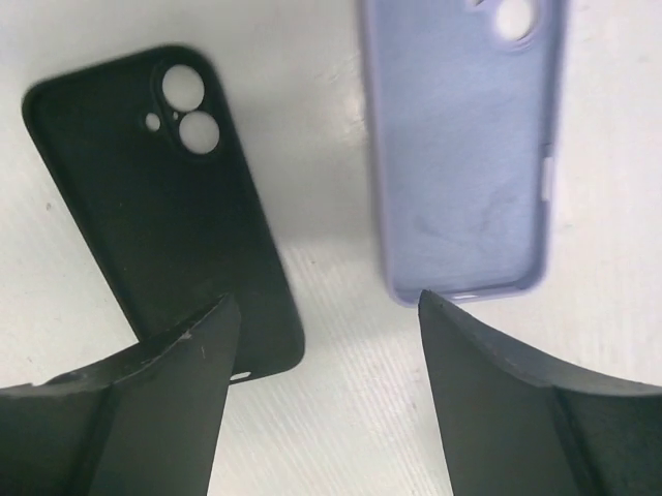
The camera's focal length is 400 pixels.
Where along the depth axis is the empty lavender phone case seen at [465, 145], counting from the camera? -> 0.169 m
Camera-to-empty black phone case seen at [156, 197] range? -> 0.175 m
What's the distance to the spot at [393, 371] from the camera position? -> 0.217 m
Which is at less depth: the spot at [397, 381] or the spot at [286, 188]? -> the spot at [286, 188]
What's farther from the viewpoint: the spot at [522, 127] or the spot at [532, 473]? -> the spot at [522, 127]
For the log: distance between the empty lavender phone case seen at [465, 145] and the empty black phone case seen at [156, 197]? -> 0.135 m
